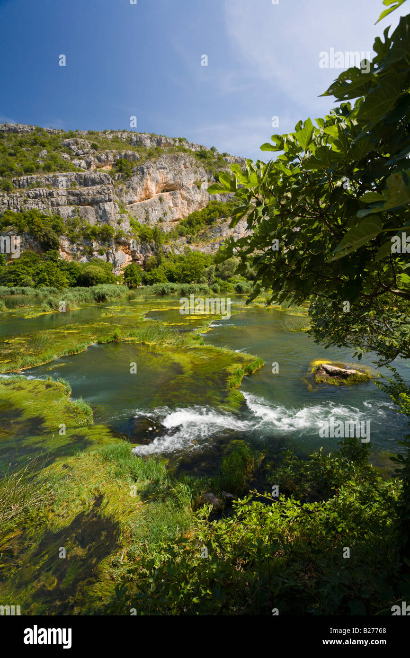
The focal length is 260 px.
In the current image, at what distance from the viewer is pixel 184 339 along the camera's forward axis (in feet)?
59.9

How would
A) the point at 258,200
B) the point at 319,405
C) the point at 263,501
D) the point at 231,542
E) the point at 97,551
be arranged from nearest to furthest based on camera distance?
the point at 258,200 < the point at 231,542 < the point at 97,551 < the point at 263,501 < the point at 319,405

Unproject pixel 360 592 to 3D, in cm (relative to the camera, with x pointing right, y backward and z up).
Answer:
(109, -183, -185)

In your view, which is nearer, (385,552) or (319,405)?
(385,552)

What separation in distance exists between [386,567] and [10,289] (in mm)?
58335

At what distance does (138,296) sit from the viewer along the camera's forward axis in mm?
52000

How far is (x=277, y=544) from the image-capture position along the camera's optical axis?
2.46 m

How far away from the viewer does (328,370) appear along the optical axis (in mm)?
11562

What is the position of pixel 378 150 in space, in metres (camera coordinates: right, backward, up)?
(0.91, -1.37, 0.93)

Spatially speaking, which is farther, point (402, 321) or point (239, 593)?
point (402, 321)

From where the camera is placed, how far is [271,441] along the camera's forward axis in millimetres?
7395

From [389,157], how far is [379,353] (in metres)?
3.98

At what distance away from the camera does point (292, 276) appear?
1.96 metres

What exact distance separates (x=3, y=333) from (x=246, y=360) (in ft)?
66.0

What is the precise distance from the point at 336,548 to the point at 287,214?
2968 mm

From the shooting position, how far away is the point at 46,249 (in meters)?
78.9

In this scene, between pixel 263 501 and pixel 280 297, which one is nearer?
pixel 280 297

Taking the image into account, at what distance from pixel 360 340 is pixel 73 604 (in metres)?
6.19

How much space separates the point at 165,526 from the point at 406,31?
17.5ft

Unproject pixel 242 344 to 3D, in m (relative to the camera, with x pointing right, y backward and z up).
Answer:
(2.54, -17.80, -1.05)

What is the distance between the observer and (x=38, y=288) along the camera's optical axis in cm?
5228

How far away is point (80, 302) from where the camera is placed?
40969 mm

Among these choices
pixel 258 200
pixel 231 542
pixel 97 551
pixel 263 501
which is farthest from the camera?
pixel 263 501
